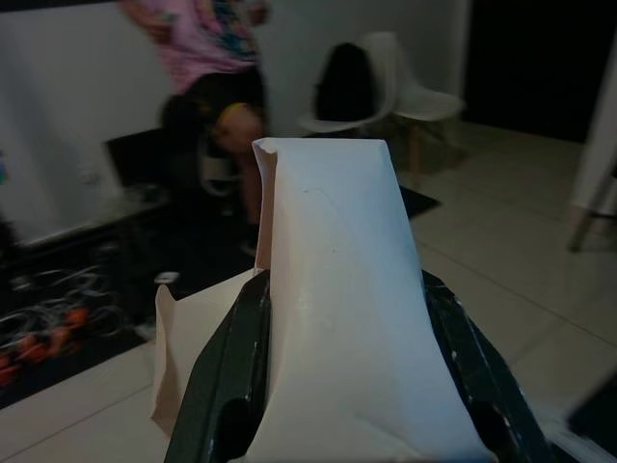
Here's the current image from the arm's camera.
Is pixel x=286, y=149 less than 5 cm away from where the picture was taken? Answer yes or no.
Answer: No.
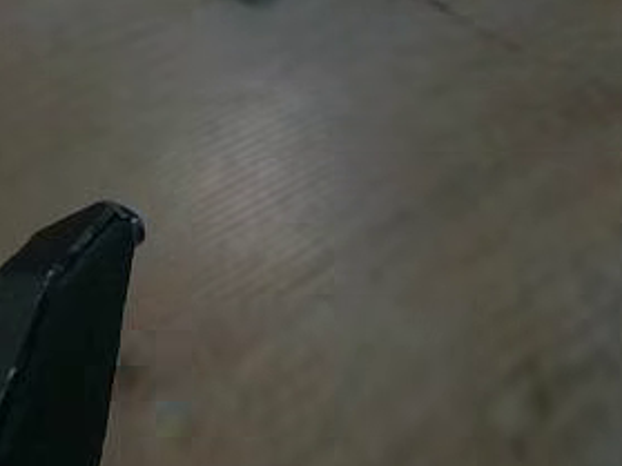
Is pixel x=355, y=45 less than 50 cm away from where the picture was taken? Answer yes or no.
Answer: Yes.
